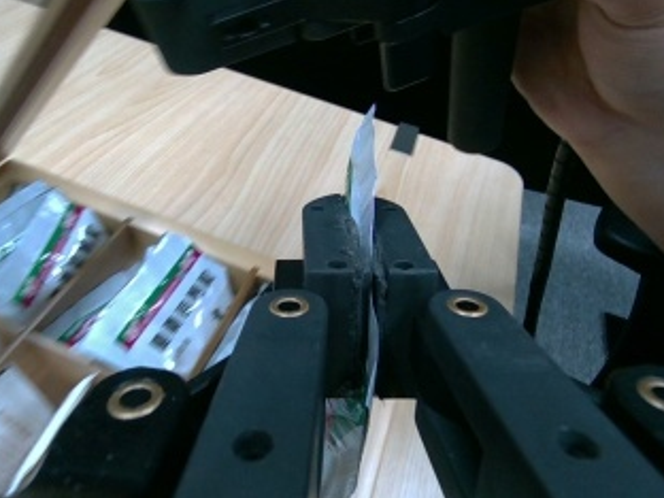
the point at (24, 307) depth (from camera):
7.5 inches
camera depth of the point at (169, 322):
7.9 inches
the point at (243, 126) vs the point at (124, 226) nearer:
the point at (124, 226)
